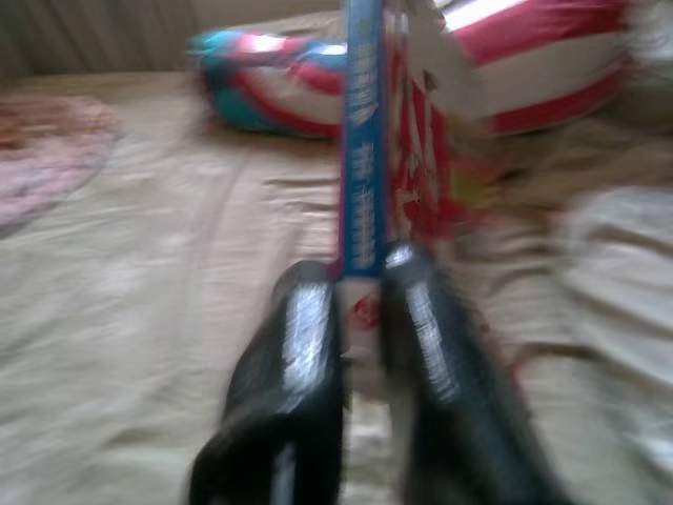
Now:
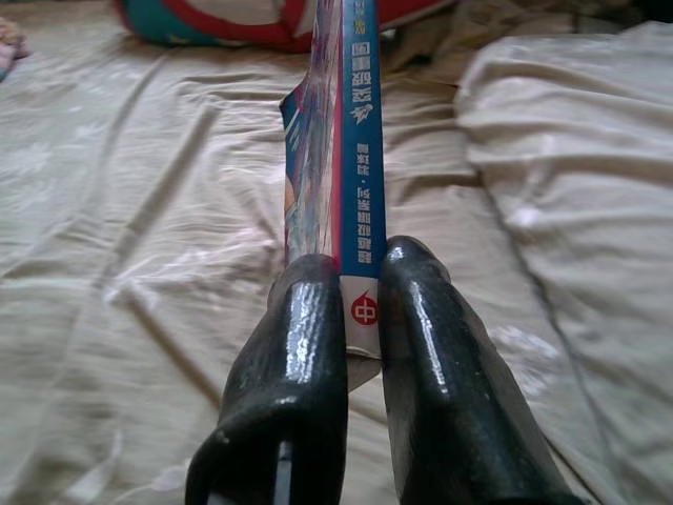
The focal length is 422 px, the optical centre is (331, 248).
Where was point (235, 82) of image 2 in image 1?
[318, 187]
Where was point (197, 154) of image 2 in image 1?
hidden
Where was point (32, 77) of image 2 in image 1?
[126, 165]
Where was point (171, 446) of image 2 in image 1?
out of view
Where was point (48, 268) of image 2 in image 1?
[148, 431]
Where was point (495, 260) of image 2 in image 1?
[622, 485]
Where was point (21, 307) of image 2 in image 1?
[124, 484]
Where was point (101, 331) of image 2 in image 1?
out of view
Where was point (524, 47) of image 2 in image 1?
[644, 209]
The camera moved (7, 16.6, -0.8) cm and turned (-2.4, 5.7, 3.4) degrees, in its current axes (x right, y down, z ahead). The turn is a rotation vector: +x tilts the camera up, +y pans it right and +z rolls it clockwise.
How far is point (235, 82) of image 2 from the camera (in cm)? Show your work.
In image 1: (318, 187)
Lens distortion: small
Without the rotation = (318, 187) rotated by (2.4, -5.7, -3.4) degrees = (271, 170)
Parallax in y = 170 - 82 = 88 px
Pixels from centre = 170 - 248 = -78 px
Depth = (focal length * move down - pixels from centre * move ahead) / parallax = (422 * 16.6 - (-78) * (-0.8)) / 88 = (7005.2 - 62.4) / 88 = 6942.8 / 88 = 78.9 cm
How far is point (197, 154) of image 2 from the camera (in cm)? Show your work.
In image 1: hidden, so can't triangulate
Depth by eye ≈ 60.7 cm
